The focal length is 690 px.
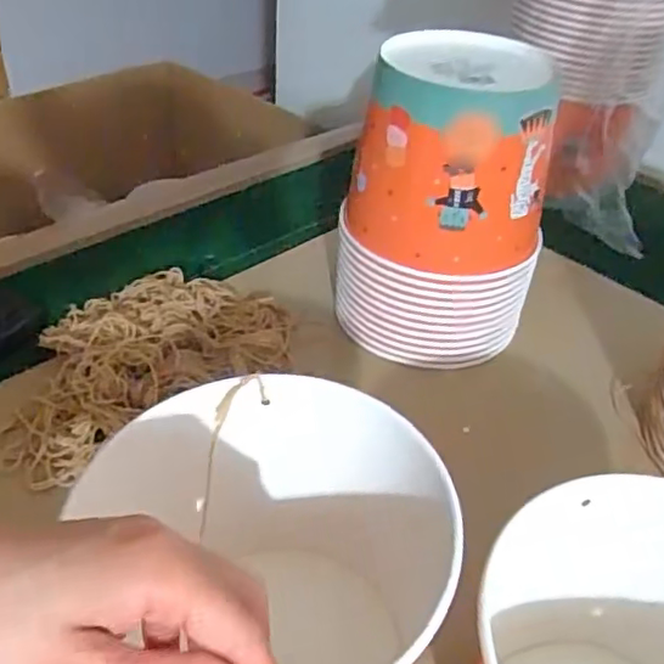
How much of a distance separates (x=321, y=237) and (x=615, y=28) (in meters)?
0.330

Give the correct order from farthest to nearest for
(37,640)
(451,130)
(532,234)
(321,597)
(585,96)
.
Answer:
(585,96) > (532,234) > (451,130) > (321,597) > (37,640)

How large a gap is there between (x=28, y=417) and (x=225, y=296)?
0.603 ft

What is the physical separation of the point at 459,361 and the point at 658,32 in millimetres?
357

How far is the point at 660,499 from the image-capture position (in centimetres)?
31.6

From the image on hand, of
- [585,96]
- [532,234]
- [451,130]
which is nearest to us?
[451,130]

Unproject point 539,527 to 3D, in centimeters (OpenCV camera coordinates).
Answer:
(9.3, 8.8, 31.1)

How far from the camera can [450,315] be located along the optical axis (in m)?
0.534

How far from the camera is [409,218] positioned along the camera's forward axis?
48.9 centimetres

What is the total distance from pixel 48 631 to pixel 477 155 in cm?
37.1

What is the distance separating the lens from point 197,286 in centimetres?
58.2

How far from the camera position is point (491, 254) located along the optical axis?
50.1cm

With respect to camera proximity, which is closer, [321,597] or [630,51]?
[321,597]

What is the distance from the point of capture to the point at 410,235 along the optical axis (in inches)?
19.35

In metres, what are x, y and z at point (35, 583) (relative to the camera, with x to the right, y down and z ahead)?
(-0.085, 0.072, 0.198)

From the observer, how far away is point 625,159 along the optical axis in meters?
0.713

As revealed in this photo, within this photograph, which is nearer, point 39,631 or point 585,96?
point 39,631

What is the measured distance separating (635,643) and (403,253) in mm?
280

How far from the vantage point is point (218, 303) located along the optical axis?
1.889 ft

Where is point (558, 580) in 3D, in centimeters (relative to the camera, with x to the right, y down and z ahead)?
(11.2, 12.3, 34.2)

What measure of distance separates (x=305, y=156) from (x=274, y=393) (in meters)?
0.546

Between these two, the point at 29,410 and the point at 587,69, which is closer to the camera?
the point at 29,410

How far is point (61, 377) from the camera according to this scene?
0.485m
